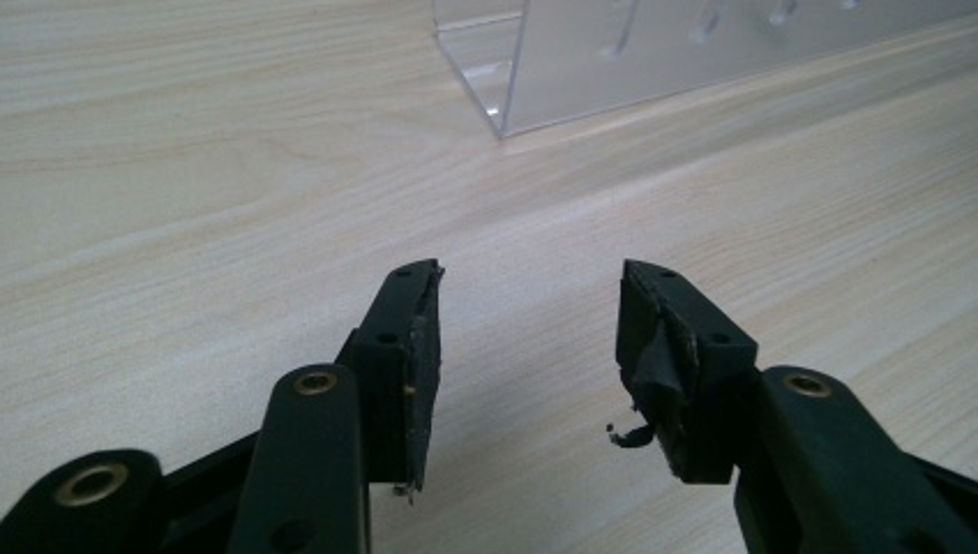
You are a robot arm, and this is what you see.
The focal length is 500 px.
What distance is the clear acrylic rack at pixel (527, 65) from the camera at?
15.3 centimetres
